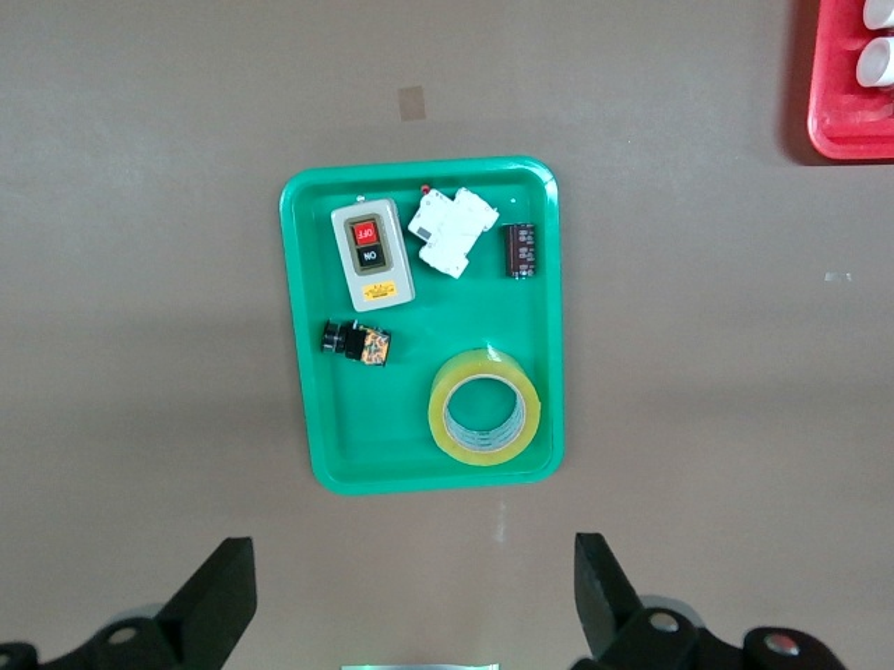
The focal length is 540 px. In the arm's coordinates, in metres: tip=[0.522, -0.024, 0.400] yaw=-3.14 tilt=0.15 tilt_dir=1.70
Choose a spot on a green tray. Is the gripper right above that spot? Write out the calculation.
Green tray: at (302, 351)
Where the gripper would land: (433, 310)
Gap right in the picture ≈ -0.130 m
Gap up in the picture ≈ -0.031 m
Picture right, in the arm's axes = (cos(yaw), sin(yaw)) = (cos(-3.14), sin(-3.14)) = (-1.000, -0.002)
Picture up, in the arm's axes = (-sin(yaw), cos(yaw)) = (0.002, -1.000)
Move = gap right × picture right + gap up × picture up = -0.130 × (-1.000, -0.002) + (-0.031) × (0.002, -1.000) = (0.130, 0.031) m
Goal = tip + move = (0.522, -0.024) + (0.130, 0.031) = (0.652, 0.007) m
Distance to move = √(0.130² + 0.031²) = 0.134 m
Lined up (within 0.02 m)? 0.134 ≥ 0.02, so no
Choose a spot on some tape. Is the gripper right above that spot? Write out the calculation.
Tape: at (484, 406)
Where the gripper would land: (433, 310)
Gap right in the picture ≈ 0.051 m
Gap up in the picture ≈ -0.106 m
Picture right, in the arm's axes = (cos(yaw), sin(yaw)) = (cos(-3.14), sin(-3.14)) = (-1.000, -0.002)
Picture up, in the arm's axes = (-sin(yaw), cos(yaw)) = (0.002, -1.000)
Move = gap right × picture right + gap up × picture up = 0.051 × (-1.000, -0.002) + (-0.106) × (0.002, -1.000) = (-0.051, 0.106) m
Goal = tip + move = (0.522, -0.024) + (-0.051, 0.106) = (0.471, 0.082) m
Distance to move = √((-0.051)² + 0.106²) = 0.118 m
Lined up (within 0.02 m)? 0.118 ≥ 0.02, so no
